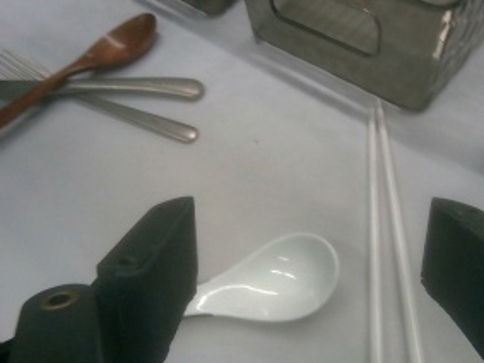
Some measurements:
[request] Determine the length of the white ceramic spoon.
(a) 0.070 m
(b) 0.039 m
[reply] (a) 0.070 m
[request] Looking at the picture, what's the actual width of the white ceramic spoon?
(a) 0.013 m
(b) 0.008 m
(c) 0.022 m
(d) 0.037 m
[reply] (d) 0.037 m
